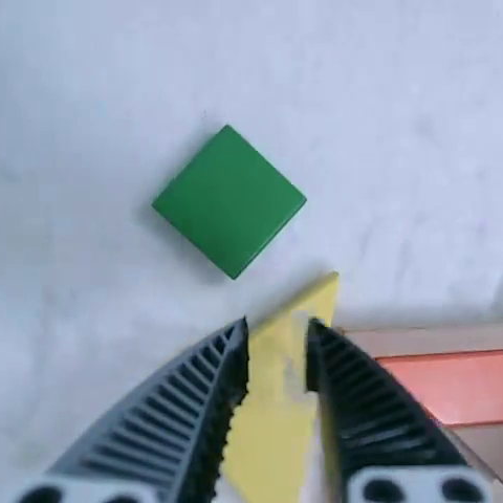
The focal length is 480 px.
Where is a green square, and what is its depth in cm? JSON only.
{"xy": [231, 199], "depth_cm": 14.6}
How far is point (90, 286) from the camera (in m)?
0.149
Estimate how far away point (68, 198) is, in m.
0.148
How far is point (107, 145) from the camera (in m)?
0.152
